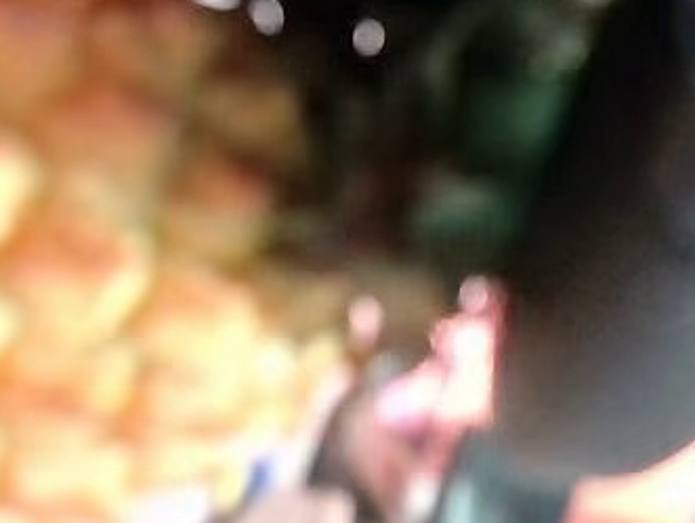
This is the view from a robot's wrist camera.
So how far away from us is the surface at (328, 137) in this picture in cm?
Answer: 9.0
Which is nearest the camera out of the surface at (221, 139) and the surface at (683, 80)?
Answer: surface at (683, 80)
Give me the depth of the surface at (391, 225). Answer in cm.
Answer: 9.0
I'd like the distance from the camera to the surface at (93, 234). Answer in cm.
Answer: 8.6
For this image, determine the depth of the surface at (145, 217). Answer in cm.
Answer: 8.8
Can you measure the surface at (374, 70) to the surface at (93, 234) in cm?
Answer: 4.1
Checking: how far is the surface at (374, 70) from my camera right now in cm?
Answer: 8.6
